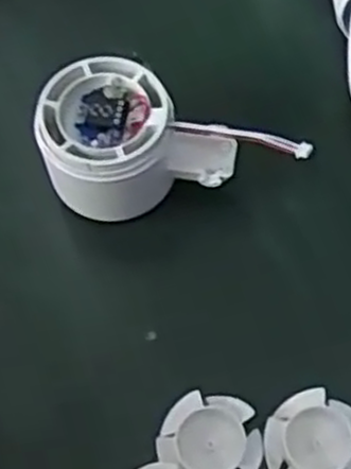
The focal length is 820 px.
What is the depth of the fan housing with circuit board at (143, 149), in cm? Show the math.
Edge pixels: (86, 218), (306, 142)
Actual span ≈ 10.3 cm
Span in pixels = √((306 - 86)² + (218 - 142)²) = 233 px
Depth = focal length · actual span / span in pixels = 820 · 10.3 / 233 = 36.2 cm
